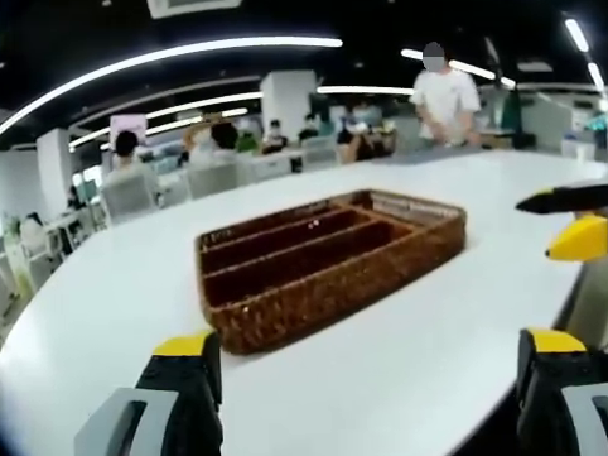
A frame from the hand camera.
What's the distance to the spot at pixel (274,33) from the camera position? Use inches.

Around 119 in

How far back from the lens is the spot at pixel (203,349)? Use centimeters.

Around 10 cm

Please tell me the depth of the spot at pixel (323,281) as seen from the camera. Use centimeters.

Around 24 cm

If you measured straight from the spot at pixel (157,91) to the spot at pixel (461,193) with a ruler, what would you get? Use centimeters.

Around 507 cm

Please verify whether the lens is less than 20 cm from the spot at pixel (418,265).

No

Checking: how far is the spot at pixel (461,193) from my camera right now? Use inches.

Around 22 in

